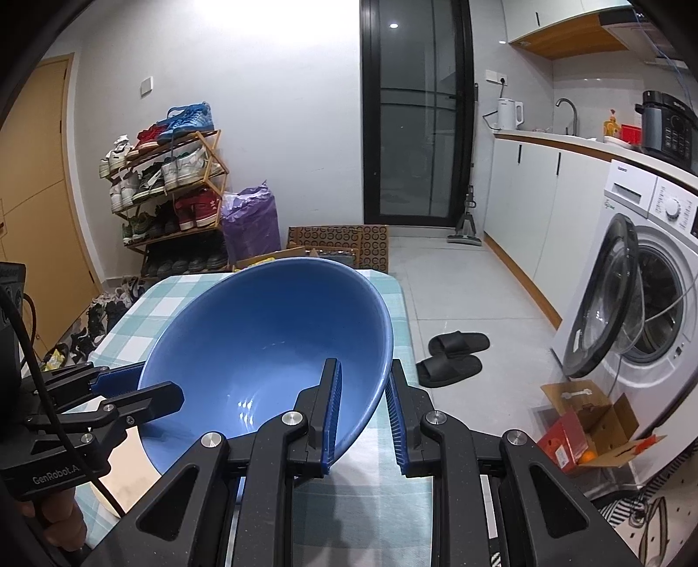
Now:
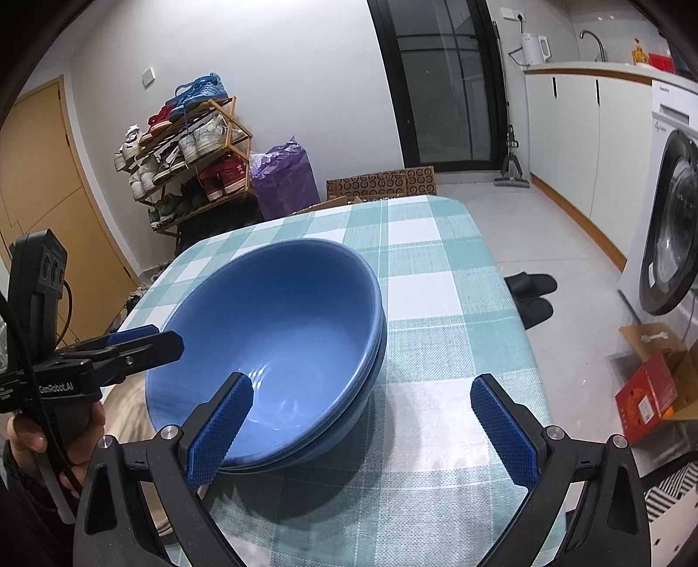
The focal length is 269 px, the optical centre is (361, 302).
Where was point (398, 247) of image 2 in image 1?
hidden
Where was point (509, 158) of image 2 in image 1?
[465, 217]
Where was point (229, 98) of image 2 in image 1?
[214, 131]
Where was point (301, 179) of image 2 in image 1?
[266, 224]
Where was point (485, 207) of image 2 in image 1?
[434, 264]
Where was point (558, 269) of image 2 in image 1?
[495, 327]
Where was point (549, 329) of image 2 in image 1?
[477, 383]
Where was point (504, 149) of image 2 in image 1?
[462, 208]
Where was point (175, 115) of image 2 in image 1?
[163, 140]
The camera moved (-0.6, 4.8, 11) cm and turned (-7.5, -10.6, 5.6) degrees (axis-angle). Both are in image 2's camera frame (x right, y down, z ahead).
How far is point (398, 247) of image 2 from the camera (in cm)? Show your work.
In image 1: hidden, so can't triangulate
Estimated depth ≈ 36.8 cm
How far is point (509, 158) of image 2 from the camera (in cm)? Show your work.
In image 1: (465, 217)
Lens distortion: too large to triangulate
Estimated depth ≈ 142.3 cm
